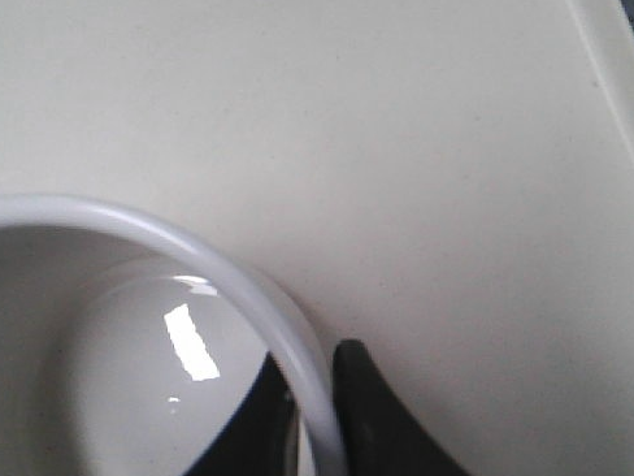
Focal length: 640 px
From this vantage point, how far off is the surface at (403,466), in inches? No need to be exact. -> Approximately 3 inches.
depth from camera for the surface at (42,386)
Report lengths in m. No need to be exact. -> 0.17 meters or so.
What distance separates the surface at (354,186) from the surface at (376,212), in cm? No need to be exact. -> Just about 1 centimeter.
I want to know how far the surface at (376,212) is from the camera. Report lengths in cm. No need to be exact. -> That's 20 centimeters.
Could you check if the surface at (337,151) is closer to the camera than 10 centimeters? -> no
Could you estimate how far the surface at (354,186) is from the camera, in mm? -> It's 196 millimeters away.
